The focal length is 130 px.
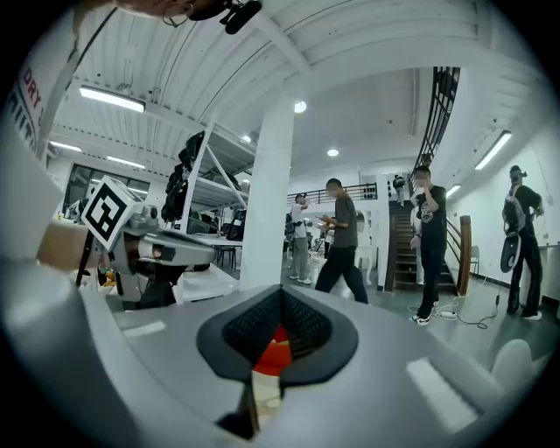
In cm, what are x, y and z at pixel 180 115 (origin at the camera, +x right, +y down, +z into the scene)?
(-168.0, -173.4, 150.6)

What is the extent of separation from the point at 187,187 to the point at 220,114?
1.77 metres

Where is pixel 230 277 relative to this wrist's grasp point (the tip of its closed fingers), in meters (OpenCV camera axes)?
(-0.534, 0.542, 1.157)

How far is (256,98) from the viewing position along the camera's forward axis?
1.40 meters

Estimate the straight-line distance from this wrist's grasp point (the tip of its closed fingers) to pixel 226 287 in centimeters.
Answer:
115.8

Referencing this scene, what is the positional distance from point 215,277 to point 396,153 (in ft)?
25.78

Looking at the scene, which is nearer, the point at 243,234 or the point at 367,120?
the point at 243,234

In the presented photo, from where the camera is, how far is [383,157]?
5126mm

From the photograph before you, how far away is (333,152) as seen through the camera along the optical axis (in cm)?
558.0

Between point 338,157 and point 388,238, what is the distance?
571.4cm

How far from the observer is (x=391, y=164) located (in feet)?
16.78

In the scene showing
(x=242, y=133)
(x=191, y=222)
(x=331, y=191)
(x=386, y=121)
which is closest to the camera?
(x=191, y=222)

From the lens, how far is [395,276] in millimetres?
1803

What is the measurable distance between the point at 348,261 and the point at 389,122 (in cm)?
590.2

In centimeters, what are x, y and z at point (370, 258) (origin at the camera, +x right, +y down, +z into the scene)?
(167.8, 72.1, 219.9)

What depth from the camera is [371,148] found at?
5020 mm

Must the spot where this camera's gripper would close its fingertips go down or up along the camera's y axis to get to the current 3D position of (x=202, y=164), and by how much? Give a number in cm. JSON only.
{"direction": "up", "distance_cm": 69.7}

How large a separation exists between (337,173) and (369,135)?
2.43m

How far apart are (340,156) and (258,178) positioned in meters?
6.62

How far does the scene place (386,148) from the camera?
467.0cm

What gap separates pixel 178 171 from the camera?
3.959 ft

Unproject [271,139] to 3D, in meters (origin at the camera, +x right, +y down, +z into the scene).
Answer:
(-0.094, -0.707, 1.042)

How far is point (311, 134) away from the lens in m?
5.12

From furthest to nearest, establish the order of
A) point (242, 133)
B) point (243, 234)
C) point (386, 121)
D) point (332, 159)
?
point (332, 159) → point (386, 121) → point (242, 133) → point (243, 234)

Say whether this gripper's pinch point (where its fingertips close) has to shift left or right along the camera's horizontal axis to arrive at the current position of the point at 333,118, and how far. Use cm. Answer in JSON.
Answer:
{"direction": "right", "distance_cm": 196.1}

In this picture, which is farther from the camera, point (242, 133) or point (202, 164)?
point (242, 133)

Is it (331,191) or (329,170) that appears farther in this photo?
(329,170)
